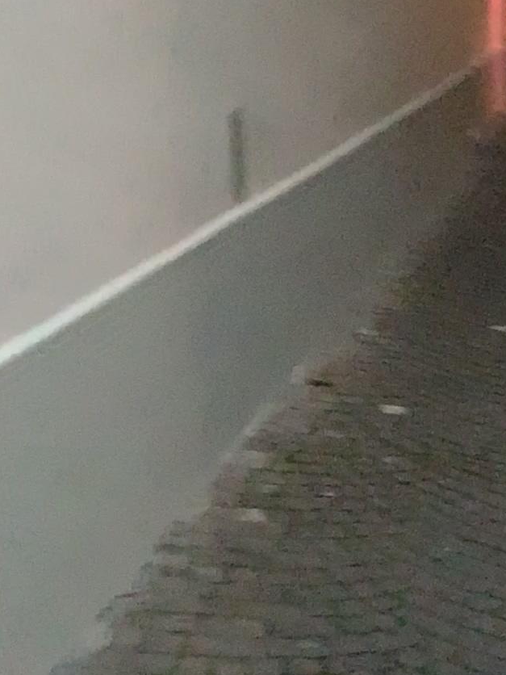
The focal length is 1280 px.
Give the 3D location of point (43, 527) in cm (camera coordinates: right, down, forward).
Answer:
(-42, 38, 263)

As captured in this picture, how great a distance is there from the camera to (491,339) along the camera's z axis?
492cm

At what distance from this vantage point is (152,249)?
3.29m

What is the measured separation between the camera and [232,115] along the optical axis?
13.2 feet

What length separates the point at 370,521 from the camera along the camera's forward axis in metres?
3.32

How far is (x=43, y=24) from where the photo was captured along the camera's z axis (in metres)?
2.59

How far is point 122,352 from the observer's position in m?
3.04

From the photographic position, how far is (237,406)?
3.99m

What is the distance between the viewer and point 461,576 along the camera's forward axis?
3041 mm

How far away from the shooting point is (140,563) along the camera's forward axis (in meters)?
3.04
